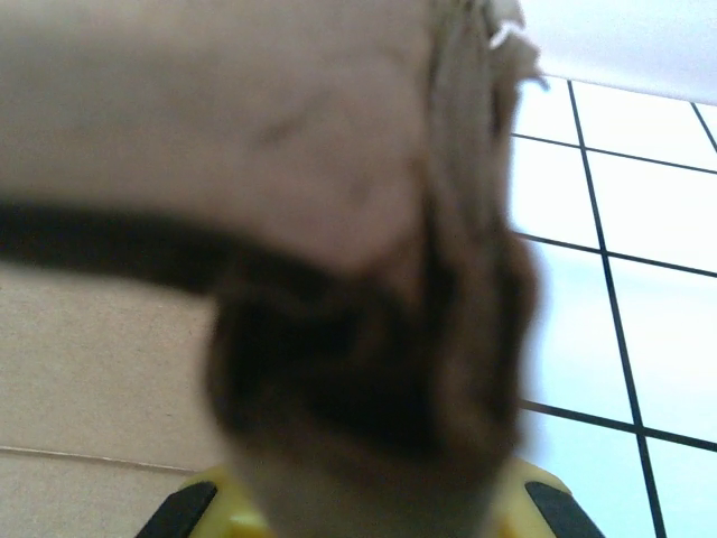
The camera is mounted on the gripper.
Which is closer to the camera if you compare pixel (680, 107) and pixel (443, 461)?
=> Pixel (443, 461) is nearer the lens.
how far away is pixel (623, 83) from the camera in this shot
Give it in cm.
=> That's 37.1 centimeters.
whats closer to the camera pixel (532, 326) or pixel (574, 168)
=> Pixel (532, 326) is in front.
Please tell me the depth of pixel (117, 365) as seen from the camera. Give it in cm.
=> Depth: 17.9 centimeters.
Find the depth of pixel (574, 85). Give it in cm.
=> It's roughly 35.9 centimeters from the lens.
